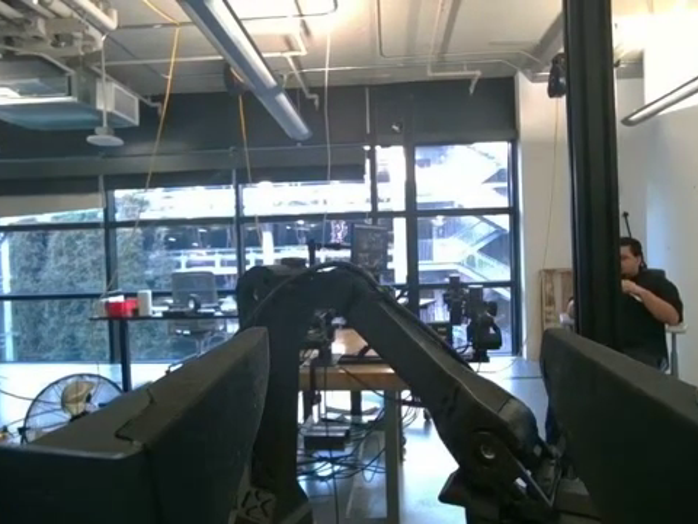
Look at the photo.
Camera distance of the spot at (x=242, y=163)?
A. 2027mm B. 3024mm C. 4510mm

C

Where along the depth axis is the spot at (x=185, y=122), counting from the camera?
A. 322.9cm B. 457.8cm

B

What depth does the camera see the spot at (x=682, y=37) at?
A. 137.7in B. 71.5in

A

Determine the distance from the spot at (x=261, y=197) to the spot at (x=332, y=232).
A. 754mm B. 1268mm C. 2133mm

A

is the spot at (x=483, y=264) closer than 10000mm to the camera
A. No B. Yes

B

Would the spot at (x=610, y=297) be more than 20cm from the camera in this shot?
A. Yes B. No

A

